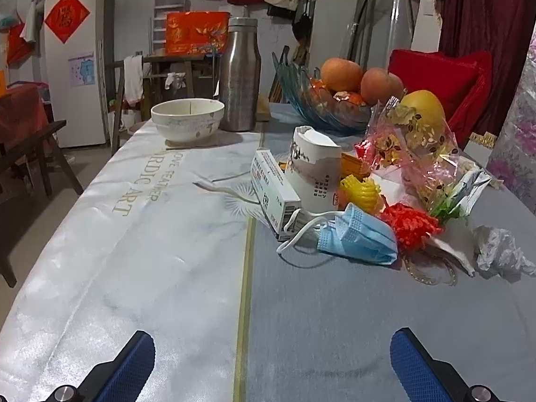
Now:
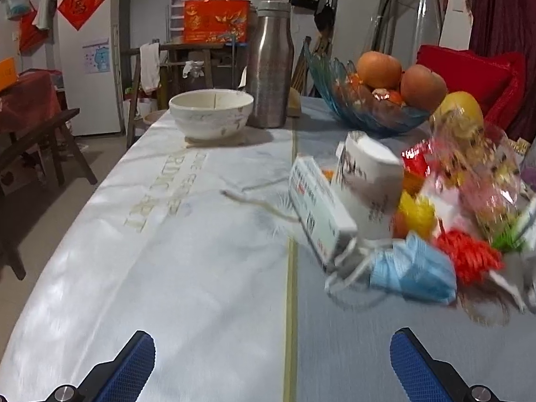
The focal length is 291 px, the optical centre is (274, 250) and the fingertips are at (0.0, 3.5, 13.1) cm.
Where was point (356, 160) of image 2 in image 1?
[301, 147]
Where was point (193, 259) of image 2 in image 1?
[169, 234]
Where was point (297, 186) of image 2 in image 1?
[256, 174]
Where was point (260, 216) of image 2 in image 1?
[226, 200]
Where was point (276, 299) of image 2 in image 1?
[236, 260]
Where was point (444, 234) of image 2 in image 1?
[388, 208]
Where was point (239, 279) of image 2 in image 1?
[206, 247]
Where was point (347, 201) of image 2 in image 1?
[295, 181]
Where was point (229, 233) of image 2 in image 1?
[199, 214]
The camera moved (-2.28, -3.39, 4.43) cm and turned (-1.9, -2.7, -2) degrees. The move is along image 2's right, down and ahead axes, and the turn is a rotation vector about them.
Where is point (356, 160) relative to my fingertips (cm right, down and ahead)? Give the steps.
Same point in image 1: (301, 147)
Lens distortion: too large to triangulate
Estimated depth ≈ 21.1 cm
Right of the camera ≈ 6.4 cm
Down from the camera ≈ -7.0 cm
From the fingertips = (right, down, depth) - fingertips = (6.4, -7.0, 21.1) - (0.0, 3.5, 13.1) = (6.4, -10.5, 8.0) cm
Between the fingers? no
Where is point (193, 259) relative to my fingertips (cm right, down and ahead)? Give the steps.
Same point in image 1: (169, 234)
Lens distortion: small
Corrected for the turn = (169, 234) rotated by (1.9, 2.7, 2) degrees = (185, 221)
Parallax in y = 221 - 259 = -38 px
Pixels from centre = 221 - 250 = -29 px
Depth = (focal length * move down - pixels from centre * move ahead) / parallax = (291 * (-3.39) - (-29) * 4.43) / (-38) = (-986.49 - (-128.47)) / (-38) = -858.02 / (-38) = 22.6 cm
Right of the camera = (x - centre x) * depth / focal length = (193 - 274) * 22.6 / 291 = -6.3 cm
Down from the camera = (y - centre y) * depth / focal length = (259 - 250) * 22.6 / 291 = 0.7 cm
From the fingertips = (right, down, depth) - fingertips = (-6.3, 0.7, 22.6) - (0.0, 3.5, 13.1) = (-6.3, -2.8, 9.5) cm
Between the fingers? no
